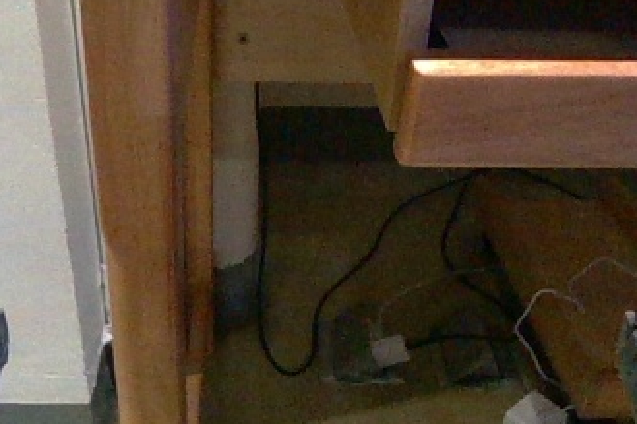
the desk leg at (x=138, y=279) horizontal offset from tool tip = Left: 64 mm
the desk leg at (x=138, y=279) distance along gripper axis = 247 mm
